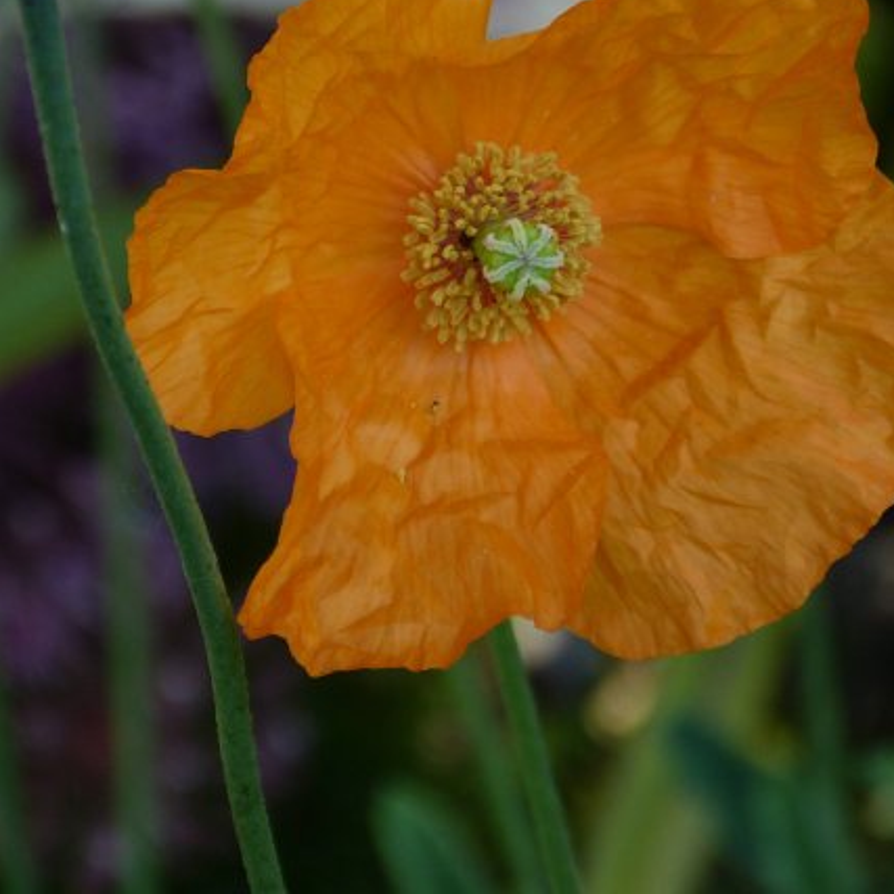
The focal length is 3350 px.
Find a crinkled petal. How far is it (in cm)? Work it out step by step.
Location: (409, 426)
Edge pixels: (359, 82), (442, 664)
Size in pixels = √((442 - 359)² + (664 - 82)²) = 588 px
Real size ≈ 4.3 cm
Distance from the camera = focal length · real size / size in pixels = 3350 · 4.3 / 588 = 24.5 cm
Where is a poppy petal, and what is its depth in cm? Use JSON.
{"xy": [761, 434], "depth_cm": 24.9}
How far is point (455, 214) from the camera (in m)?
0.269
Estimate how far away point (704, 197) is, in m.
0.258
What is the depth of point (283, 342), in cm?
23.8
